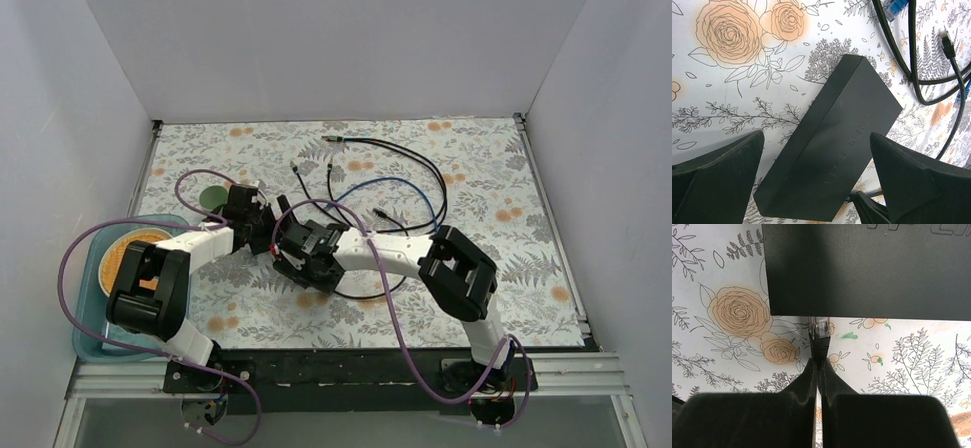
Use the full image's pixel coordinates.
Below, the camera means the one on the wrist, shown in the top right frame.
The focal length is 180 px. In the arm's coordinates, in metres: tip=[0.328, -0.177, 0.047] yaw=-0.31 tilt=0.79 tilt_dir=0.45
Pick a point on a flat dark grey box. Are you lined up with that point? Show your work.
Flat dark grey box: pixel (831, 144)
Where the gripper would land if it went straight down: (810, 132)
Error right in the image ~ 0.018 m
Error up in the image ~ -0.015 m
Image right, in the arm's axes = (cos(yaw), sin(yaw)) = (cos(-0.31), sin(-0.31)) = (0.952, -0.305)
Image up, in the arm's axes = (-sin(yaw), cos(yaw)) = (0.305, 0.952)
Move = error right * image right + error up * image up = 0.018 * (0.952, -0.305) + (-0.015) * (0.305, 0.952) = (0.013, -0.020) m
New position = tip + move = (0.328, -0.177) + (0.013, -0.020) = (0.341, -0.197) m
Length of the move = sqrt(0.013**2 + (-0.020)**2) = 0.024 m
Lined up (within 0.02 m)? 0.024 >= 0.02, so no
